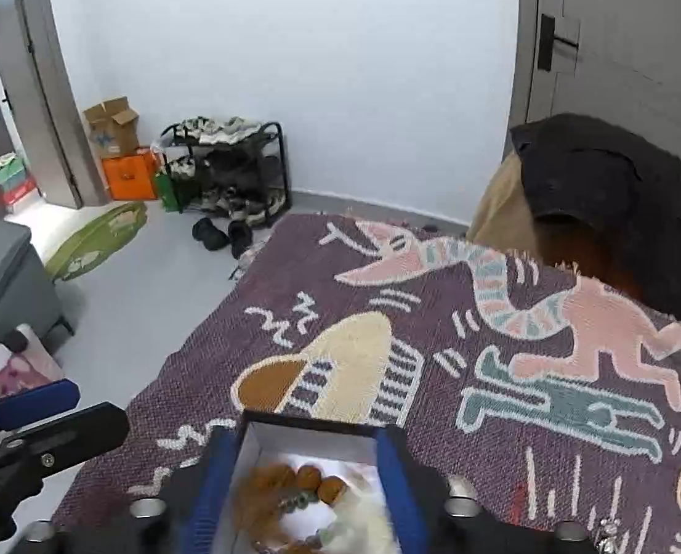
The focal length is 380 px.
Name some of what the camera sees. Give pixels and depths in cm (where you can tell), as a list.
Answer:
- purple woven cloth [483, 384]: 30.6 cm
- pale tassel [372, 544]
- small black box [237, 538]: 18.6 cm
- black jacket [631, 205]
- dark green bead bracelet [292, 507]

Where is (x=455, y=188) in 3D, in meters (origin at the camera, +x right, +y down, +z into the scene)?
(0.527, -0.414, 1.664)

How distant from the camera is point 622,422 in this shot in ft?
0.873

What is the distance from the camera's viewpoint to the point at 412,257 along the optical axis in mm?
429

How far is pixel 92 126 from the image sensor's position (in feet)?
6.336

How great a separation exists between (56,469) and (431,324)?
1.082 feet

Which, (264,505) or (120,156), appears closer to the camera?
(264,505)

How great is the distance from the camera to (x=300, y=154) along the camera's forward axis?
6.031 feet

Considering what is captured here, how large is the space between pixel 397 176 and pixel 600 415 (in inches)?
62.29

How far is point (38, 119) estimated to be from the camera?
1.842 meters

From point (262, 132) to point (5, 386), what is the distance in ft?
4.944

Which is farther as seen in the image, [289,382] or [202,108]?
[202,108]

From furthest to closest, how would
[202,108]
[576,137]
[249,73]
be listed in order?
[202,108]
[249,73]
[576,137]

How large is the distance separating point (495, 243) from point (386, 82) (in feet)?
3.917

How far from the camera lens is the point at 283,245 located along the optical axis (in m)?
0.447

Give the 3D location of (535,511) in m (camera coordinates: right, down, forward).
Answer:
(0.151, 0.164, 0.215)

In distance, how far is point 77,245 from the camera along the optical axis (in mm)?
1900

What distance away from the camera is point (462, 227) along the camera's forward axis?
174.7 centimetres
